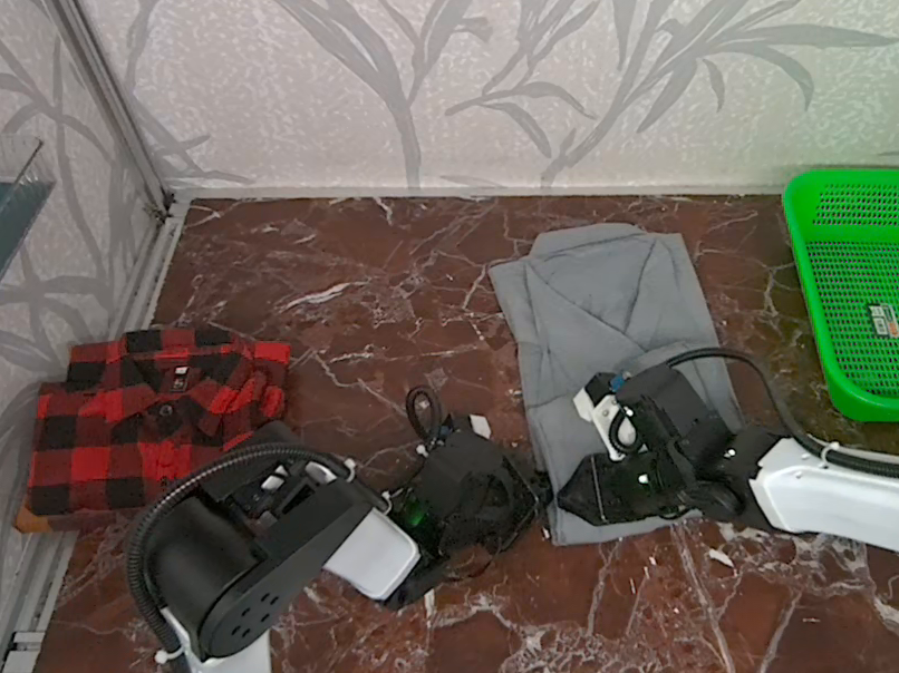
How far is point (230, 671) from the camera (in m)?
0.562
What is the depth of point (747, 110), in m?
1.189
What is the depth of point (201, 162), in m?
1.246
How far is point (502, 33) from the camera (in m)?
1.085
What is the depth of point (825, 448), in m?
0.600
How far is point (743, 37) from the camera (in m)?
1.089
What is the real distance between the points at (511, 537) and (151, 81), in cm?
78.2
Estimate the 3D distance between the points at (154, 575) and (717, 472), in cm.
42.0
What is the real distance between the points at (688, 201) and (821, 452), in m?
0.706
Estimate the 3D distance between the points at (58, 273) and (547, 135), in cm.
68.2
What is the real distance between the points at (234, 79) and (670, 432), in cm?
77.8
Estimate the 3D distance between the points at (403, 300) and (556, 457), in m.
0.331
